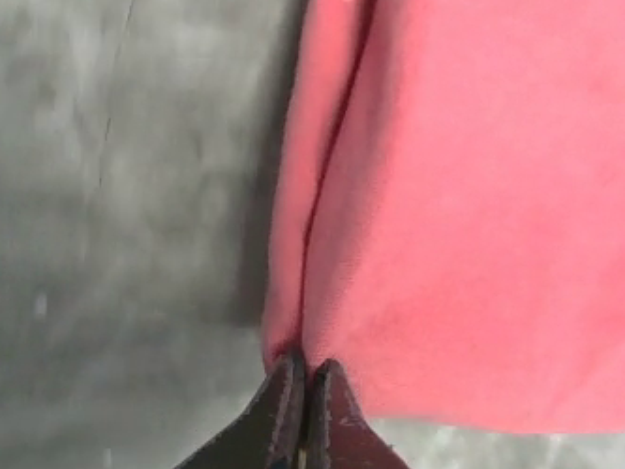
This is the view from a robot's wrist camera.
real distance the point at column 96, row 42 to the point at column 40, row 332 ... 2.4 inches
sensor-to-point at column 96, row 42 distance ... 5.7 inches
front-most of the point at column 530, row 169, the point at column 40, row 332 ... The point at column 40, row 332
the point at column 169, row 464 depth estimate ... 7.3 inches
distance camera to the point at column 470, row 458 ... 10.7 inches
